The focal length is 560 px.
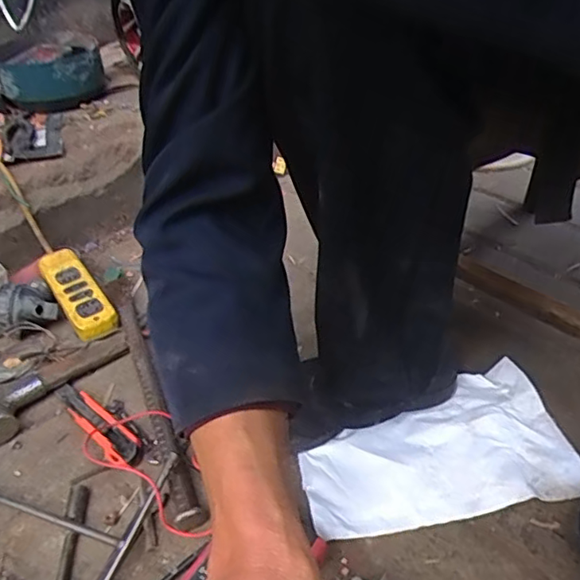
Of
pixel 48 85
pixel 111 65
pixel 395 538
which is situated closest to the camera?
pixel 395 538

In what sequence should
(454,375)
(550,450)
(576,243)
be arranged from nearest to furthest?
(550,450)
(454,375)
(576,243)

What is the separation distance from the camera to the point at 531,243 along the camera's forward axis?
0.86 meters

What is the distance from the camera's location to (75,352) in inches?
29.46

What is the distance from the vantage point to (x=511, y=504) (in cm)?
51.6

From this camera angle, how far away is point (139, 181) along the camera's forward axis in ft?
3.28

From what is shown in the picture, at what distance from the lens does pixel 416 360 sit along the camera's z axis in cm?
51.6

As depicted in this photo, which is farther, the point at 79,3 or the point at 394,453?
the point at 79,3

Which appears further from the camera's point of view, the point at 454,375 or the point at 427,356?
the point at 454,375

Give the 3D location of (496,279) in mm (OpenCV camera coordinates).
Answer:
(263, -13, 716)

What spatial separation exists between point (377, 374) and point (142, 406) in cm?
32.2

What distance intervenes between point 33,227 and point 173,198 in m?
0.66

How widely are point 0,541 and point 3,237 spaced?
504 millimetres

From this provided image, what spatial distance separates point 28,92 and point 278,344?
37.07 inches

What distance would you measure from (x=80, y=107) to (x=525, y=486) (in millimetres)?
969

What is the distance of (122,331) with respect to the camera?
763mm

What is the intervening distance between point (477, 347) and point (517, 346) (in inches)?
1.86

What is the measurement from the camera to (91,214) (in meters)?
0.96

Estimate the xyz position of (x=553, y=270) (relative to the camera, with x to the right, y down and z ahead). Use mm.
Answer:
(385, -28, 825)

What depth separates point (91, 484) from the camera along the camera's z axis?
575mm

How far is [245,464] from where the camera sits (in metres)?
0.28

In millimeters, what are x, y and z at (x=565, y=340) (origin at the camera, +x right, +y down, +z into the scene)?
(343, 64, 701)

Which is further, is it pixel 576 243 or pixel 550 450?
pixel 576 243
